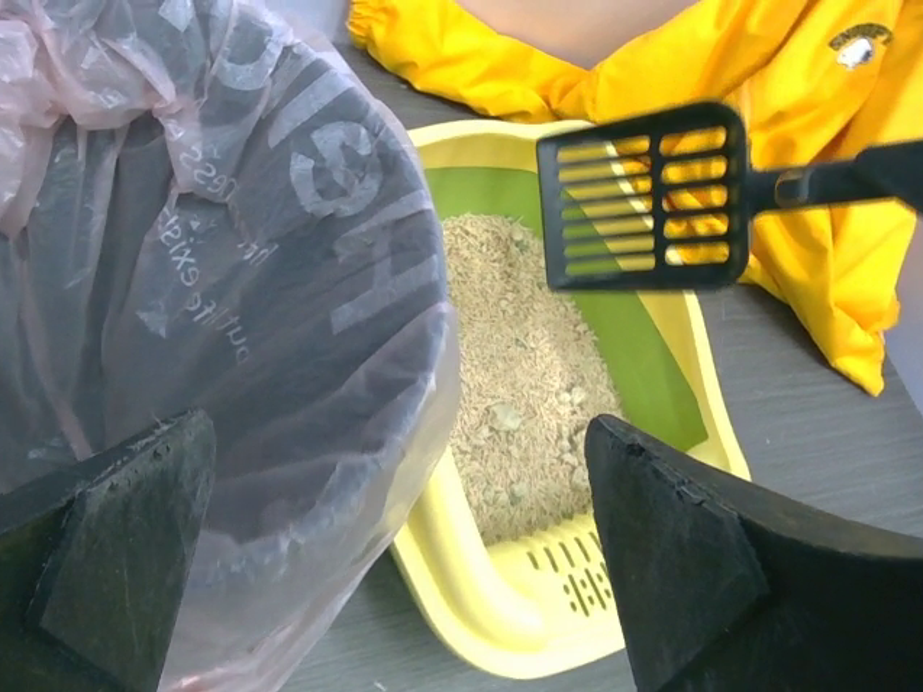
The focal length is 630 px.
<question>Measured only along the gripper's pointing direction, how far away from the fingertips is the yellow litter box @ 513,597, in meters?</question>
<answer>0.032 meters.</answer>
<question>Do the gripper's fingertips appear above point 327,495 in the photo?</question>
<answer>Yes.</answer>
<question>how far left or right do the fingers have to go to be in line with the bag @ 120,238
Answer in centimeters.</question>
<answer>12.6 centimeters to the left.</answer>
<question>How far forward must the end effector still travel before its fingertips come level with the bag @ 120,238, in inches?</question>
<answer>5.3 inches.</answer>
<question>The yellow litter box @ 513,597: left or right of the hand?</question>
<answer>Right.</answer>
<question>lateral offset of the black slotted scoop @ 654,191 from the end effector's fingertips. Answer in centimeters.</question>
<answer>14.0 centimeters to the right.</answer>
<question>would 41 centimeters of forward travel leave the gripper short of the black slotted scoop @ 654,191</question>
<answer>No.</answer>
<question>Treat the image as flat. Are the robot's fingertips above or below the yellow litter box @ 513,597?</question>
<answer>Above.</answer>
